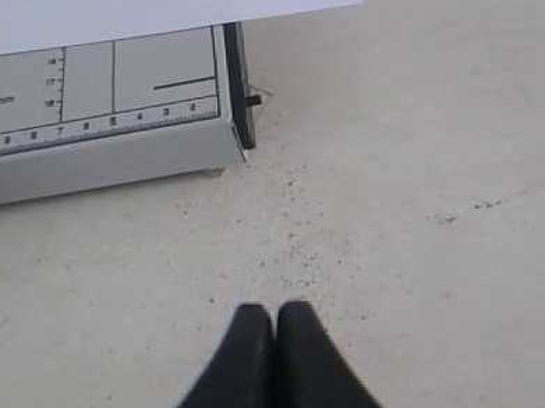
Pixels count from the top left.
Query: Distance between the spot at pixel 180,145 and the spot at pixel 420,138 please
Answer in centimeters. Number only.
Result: 9.2
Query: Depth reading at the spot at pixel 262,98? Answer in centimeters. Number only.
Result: 28.5
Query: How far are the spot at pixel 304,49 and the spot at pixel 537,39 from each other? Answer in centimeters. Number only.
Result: 9.5
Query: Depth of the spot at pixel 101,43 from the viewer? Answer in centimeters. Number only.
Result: 26.5
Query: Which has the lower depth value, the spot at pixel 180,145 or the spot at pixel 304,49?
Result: spot at pixel 180,145
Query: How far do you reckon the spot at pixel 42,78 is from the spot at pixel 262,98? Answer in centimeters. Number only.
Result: 8.7
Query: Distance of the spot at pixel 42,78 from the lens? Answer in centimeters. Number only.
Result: 26.1
